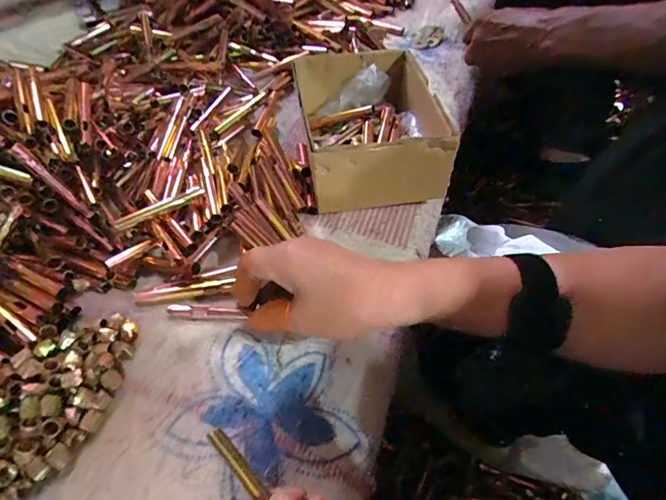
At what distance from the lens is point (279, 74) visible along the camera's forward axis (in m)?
0.56

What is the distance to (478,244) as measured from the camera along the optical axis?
509mm

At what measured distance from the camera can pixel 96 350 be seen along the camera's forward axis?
0.31 m

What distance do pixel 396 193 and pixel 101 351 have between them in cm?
28.0

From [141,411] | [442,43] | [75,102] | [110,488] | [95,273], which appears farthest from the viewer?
[442,43]

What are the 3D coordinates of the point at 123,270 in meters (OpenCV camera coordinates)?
(-0.185, 0.018, 0.378)

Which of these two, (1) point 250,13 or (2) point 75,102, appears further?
(1) point 250,13

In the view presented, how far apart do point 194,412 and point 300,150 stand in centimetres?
27.8

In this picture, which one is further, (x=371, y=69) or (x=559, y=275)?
(x=371, y=69)

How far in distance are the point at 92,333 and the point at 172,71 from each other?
364 millimetres

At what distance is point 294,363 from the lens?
309 mm

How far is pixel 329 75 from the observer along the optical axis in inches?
19.03

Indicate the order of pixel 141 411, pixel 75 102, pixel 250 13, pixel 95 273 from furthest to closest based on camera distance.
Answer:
pixel 250 13 → pixel 75 102 → pixel 95 273 → pixel 141 411

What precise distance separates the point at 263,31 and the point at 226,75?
7.7cm

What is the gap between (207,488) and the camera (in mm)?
255

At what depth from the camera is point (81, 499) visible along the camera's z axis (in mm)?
251

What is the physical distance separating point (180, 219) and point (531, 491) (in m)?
0.63

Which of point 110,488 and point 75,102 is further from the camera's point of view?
point 75,102

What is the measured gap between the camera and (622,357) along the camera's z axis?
28.3 centimetres

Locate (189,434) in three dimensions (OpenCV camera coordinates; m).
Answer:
(-0.092, 0.119, 0.274)

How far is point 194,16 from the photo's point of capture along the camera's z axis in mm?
574

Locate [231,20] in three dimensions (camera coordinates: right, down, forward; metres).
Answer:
(-0.133, -0.300, 0.559)

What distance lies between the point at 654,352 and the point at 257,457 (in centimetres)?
26.3
